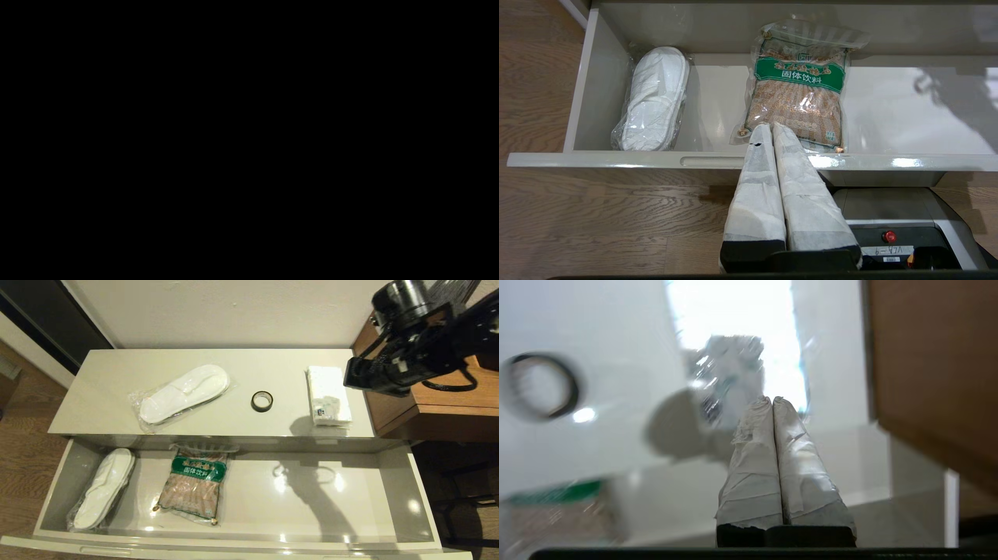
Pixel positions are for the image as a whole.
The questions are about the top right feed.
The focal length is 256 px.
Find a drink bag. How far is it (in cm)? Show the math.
Pixel: (797, 85)
Opposite edges: (752, 73), (841, 91)
Size in the image = √((841 - 752)² + (91 - 73)²) = 91 px
True size ≈ 19.1 cm
Depth = focal length · true size / size in the image = 256 · 19.1 / 91 = 53.7 cm
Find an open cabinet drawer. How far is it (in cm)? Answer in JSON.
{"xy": [616, 159], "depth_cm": 32.1}
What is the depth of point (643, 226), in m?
0.87
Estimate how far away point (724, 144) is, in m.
0.54
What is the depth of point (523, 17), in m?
1.10
